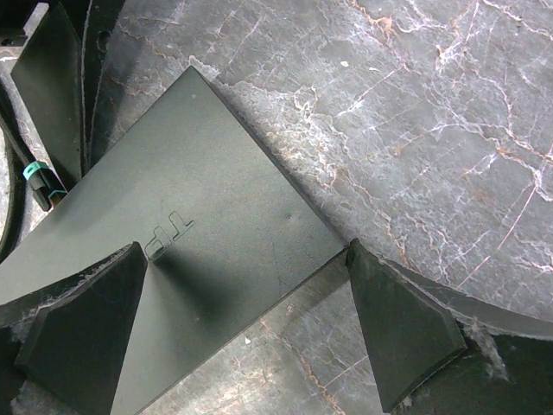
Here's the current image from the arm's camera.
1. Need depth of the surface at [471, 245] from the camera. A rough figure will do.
approx. 146 mm
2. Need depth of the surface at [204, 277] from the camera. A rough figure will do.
approx. 147 mm
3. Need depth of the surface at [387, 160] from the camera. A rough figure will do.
approx. 157 mm
